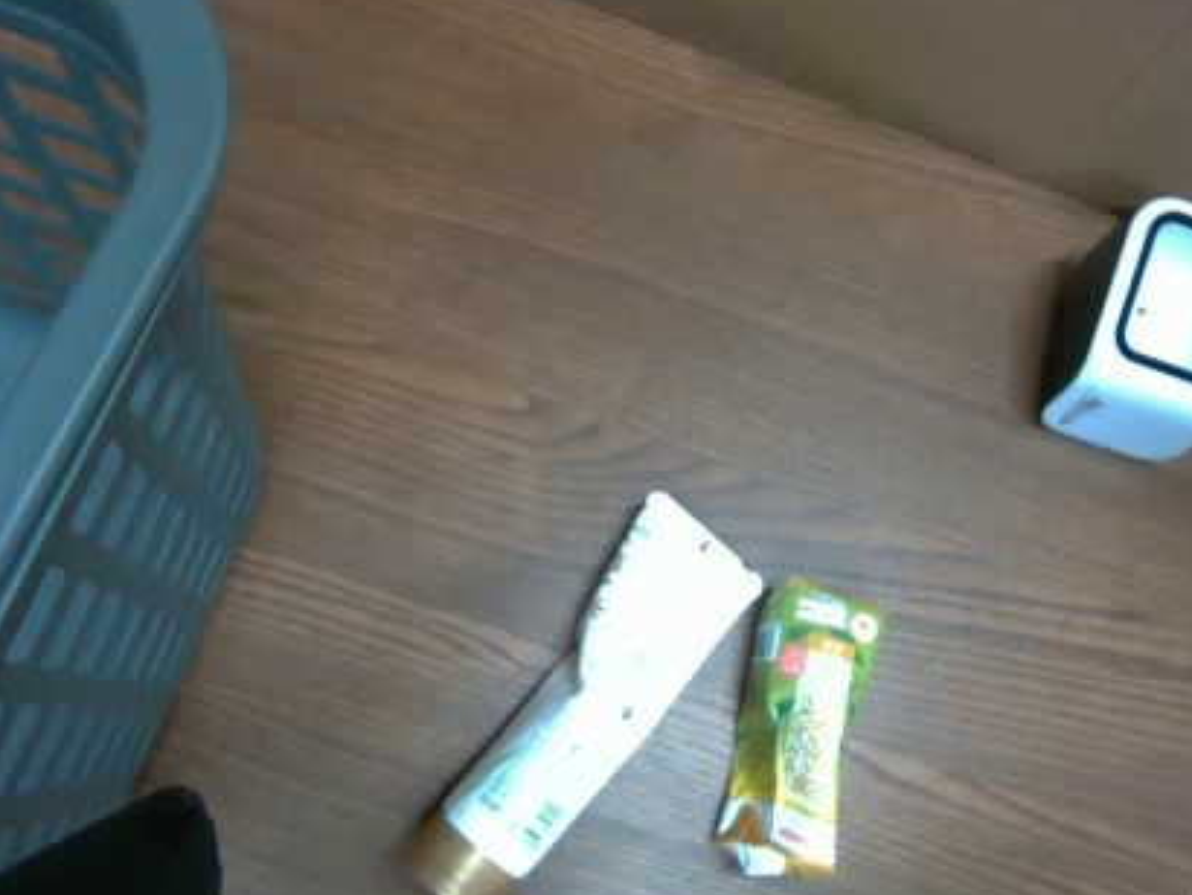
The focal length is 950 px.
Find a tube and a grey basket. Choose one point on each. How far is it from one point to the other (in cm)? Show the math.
Tube: pixel (670, 602), depth: about 46.1 cm
Grey basket: pixel (10, 431), depth: about 19.7 cm
Gap in the image plane: about 14.5 cm
Depth gap = 46.1 - 19.7 = 26.4 cm
Distance = sqrt(gap in the image plane^2 + depth gap^2) = sqrt(14.5^2 + 26.4^2) = 30.1 cm
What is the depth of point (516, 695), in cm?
46.6
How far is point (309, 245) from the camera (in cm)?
50.1
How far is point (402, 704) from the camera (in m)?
0.455
